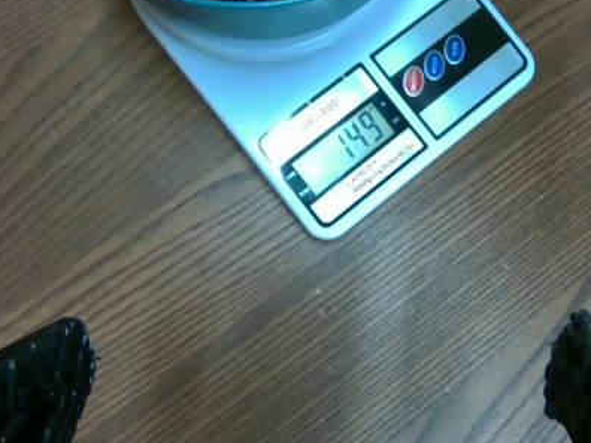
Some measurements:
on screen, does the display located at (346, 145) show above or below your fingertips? above
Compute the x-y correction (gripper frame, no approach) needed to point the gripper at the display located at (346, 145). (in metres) right: 0.008 m, down: 0.021 m
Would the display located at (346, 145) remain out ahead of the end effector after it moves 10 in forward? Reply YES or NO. NO
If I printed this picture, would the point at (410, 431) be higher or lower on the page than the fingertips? lower
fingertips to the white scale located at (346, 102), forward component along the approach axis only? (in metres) approx. 0.167 m
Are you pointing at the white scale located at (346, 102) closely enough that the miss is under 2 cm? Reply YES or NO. YES
